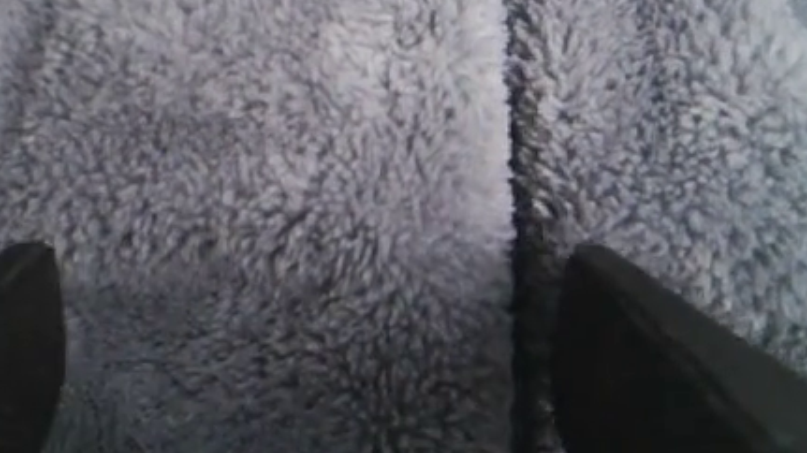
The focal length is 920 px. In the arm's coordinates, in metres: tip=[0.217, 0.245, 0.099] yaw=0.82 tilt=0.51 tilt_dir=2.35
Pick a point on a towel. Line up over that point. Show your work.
Towel: pixel (289, 12)
Where the gripper would land: (307, 355)
Error right in the image ≈ -0.004 m
Error up in the image ≈ 0.047 m
Image right, in the arm's axes = (cos(yaw), sin(yaw)) = (cos(0.82), sin(0.82)) = (0.682, 0.731)
Image up, in the arm's axes = (-sin(yaw), cos(yaw)) = (-0.731, 0.682)
Move = error right · image right + error up · image up = -0.004 · (0.682, 0.731) + 0.047 · (-0.731, 0.682) = (-0.037, 0.029) m
Target = tip + move = (0.217, 0.245) + (-0.037, 0.029) = (0.180, 0.274) m
Length of the move = √((-0.037)² + 0.029²) = 0.047 m
Lined up already (within 0.02 m)? 0.047 ≥ 0.02, so no
